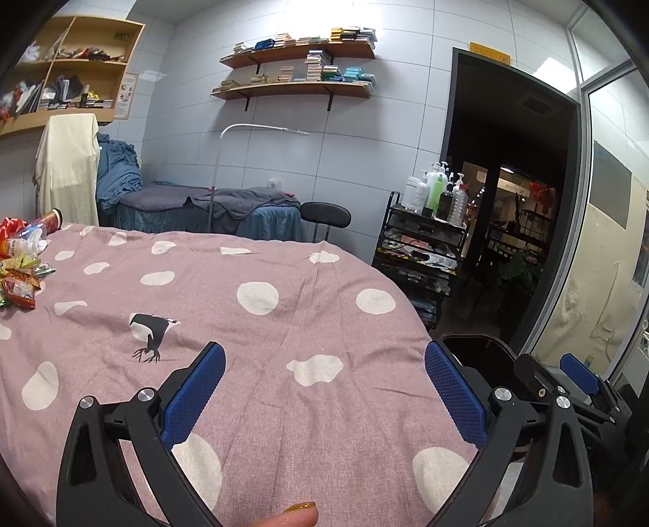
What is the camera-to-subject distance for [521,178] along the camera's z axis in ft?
10.45

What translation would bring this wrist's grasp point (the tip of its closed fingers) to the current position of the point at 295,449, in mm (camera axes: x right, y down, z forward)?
(-22, 91, 13)

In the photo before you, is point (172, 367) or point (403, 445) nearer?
point (403, 445)

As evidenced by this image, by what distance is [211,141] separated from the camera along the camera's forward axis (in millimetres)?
1733

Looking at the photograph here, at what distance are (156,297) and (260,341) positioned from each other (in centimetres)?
18.2

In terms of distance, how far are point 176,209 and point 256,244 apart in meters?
0.81

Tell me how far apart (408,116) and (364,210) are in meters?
0.67

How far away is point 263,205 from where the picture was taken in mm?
1139

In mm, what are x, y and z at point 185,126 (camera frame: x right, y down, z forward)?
(-1339, -1382, 1793)

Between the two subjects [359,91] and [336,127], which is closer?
[359,91]

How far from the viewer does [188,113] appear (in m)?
1.74

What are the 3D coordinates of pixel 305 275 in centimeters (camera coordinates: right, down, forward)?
(-3.7, 0.7, 45.5)

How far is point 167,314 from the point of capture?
0.28m

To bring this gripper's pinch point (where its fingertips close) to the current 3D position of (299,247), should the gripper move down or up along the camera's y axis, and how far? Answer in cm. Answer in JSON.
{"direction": "up", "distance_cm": 9.3}

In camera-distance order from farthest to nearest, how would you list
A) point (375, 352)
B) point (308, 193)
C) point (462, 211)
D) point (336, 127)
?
point (308, 193), point (336, 127), point (462, 211), point (375, 352)

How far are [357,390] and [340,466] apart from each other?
0.287 ft

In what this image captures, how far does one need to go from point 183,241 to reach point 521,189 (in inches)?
192.85

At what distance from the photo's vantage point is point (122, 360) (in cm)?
18.7

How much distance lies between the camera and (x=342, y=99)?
1.32 m

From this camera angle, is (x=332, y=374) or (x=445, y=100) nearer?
(x=332, y=374)

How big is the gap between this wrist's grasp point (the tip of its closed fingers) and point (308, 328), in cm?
25.2

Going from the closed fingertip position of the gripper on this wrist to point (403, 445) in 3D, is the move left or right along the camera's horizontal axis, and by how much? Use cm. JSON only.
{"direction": "right", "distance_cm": 5.9}

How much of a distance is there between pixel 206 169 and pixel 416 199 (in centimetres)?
172.0

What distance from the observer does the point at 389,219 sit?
985 mm

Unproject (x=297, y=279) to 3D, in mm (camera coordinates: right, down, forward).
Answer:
(-50, 13, 444)

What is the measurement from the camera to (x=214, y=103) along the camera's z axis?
5.319ft

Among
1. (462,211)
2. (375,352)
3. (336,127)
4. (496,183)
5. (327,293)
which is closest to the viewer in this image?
(375,352)
